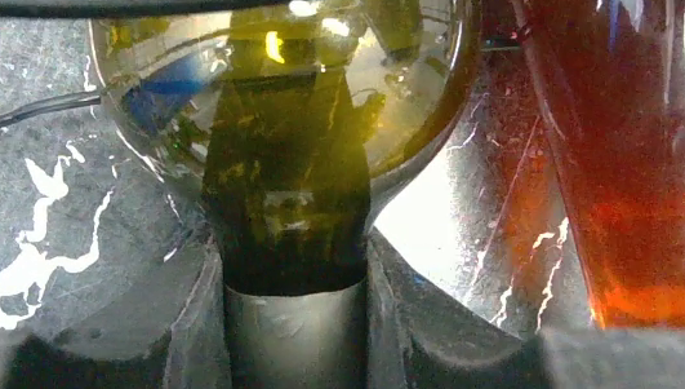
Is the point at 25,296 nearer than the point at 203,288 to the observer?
No

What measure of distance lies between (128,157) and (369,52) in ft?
0.288

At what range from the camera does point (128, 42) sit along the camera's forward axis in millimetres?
92

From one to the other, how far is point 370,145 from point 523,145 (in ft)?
0.281

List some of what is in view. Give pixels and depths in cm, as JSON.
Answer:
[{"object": "amber bottle", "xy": [659, 150], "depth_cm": 12.0}, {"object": "greenish wine bottle", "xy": [287, 110], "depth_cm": 9.2}]

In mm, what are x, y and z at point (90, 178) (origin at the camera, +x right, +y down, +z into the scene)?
(-70, -4, 150)

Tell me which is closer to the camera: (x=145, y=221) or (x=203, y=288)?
(x=203, y=288)

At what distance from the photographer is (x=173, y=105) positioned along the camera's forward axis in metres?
0.093

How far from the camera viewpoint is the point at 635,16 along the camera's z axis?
0.114 metres

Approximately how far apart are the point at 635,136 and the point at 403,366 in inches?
3.10

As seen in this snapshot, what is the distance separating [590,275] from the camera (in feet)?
0.486

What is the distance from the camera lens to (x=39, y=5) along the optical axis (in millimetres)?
60

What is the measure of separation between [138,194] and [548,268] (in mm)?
124

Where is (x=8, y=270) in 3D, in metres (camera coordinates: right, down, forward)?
(-0.092, 0.021, 0.148)

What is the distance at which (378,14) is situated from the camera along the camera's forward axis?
3.59 inches

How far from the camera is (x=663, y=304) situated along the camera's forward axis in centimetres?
12.9

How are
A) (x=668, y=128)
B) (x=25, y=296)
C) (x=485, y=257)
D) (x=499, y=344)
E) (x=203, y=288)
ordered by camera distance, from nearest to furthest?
(x=499, y=344) → (x=203, y=288) → (x=668, y=128) → (x=25, y=296) → (x=485, y=257)

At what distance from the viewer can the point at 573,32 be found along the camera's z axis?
124mm
